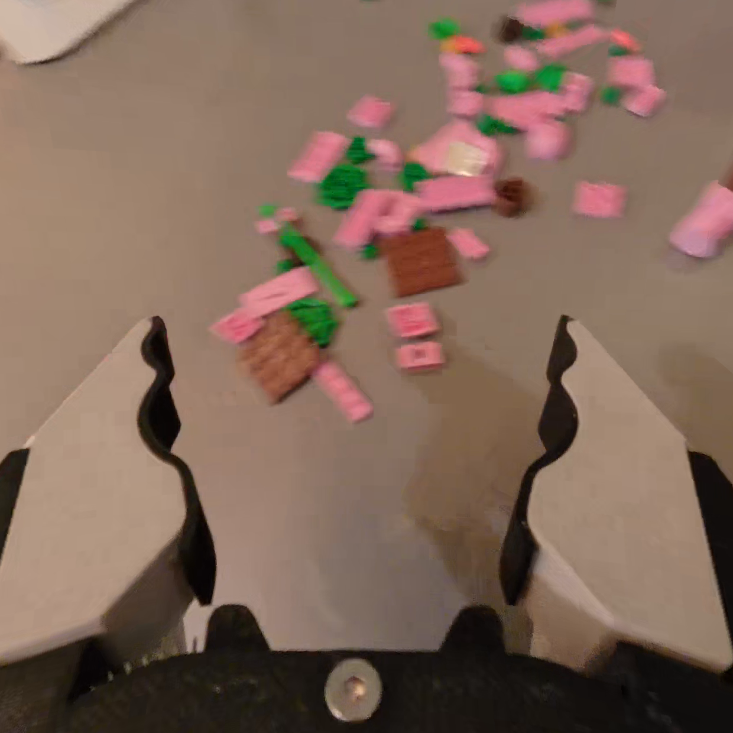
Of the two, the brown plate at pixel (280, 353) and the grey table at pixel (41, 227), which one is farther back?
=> The grey table
